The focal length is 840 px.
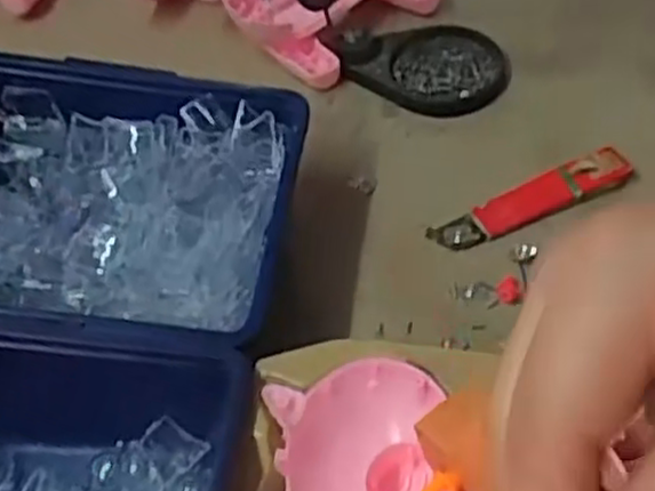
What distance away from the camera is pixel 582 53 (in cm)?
48.4

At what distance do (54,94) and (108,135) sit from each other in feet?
0.10

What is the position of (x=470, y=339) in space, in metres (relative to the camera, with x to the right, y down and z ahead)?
(0.065, 0.043, 0.375)

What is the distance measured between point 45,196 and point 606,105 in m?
0.29

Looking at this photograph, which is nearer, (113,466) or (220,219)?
(113,466)

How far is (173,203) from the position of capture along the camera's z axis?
391 mm

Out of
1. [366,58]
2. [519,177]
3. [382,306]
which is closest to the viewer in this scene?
[382,306]

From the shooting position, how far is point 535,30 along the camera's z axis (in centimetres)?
49.6

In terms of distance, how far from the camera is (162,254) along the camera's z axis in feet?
1.25

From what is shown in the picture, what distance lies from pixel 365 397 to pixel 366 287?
0.09 m

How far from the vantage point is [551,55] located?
0.49 meters

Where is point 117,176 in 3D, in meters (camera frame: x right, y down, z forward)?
(-0.095, -0.031, 0.396)

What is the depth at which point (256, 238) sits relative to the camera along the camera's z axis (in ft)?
1.23

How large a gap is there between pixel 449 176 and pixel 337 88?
9.5 cm

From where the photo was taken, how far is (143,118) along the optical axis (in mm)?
414

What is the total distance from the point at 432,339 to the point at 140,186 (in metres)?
0.15

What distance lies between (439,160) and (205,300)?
153 mm

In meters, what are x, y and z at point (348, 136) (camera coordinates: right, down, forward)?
(0.012, -0.060, 0.470)

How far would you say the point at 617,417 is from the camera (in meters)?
0.14

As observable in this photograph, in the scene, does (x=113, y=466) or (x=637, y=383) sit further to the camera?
(x=113, y=466)

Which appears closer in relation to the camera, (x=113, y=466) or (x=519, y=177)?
(x=113, y=466)

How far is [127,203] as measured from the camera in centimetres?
39.0

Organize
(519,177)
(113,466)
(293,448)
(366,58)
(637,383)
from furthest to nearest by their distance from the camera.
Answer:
(366,58)
(519,177)
(113,466)
(293,448)
(637,383)
